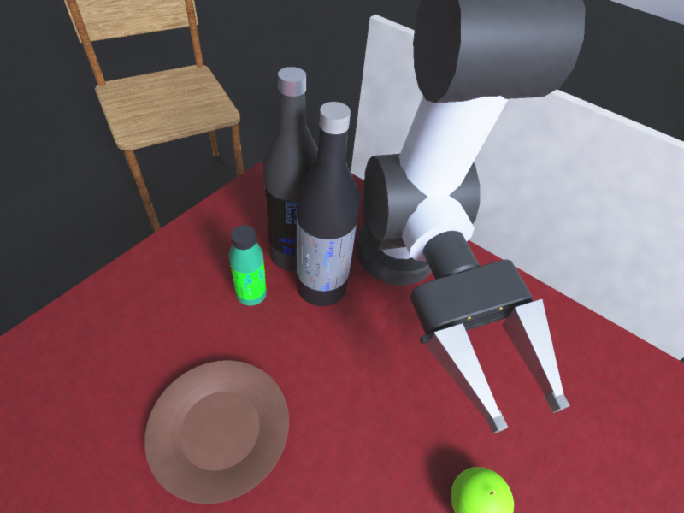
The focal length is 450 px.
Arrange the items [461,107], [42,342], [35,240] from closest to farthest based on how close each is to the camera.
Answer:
[461,107], [42,342], [35,240]

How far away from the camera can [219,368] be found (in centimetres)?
56.4

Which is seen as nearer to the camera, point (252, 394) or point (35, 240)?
point (252, 394)

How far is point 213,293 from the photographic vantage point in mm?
650

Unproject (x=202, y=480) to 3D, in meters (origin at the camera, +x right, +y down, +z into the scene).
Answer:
(-0.153, 0.245, 0.488)

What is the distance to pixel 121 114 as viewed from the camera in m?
1.59

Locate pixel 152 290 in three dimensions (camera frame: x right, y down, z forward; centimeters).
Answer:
(-27.4, 4.9, 64.5)

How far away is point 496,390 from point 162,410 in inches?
16.59

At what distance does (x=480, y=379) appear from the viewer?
1.330ft

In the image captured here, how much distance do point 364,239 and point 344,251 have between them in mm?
131

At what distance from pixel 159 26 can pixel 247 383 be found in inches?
62.62

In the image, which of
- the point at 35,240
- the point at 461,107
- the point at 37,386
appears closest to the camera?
the point at 461,107

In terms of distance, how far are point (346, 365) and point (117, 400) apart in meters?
0.29

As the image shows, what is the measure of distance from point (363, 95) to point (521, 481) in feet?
2.72

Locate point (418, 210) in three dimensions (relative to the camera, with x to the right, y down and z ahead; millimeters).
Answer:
(83, -49, 482)

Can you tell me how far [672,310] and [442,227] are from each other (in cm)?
69.0

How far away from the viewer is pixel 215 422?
0.53m

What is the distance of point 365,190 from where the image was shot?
1.837 feet

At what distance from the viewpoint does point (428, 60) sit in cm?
39.6

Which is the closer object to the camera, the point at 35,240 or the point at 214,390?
the point at 214,390

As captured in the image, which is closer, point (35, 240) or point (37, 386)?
point (37, 386)

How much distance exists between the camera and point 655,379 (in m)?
0.62

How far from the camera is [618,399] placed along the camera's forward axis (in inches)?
23.51
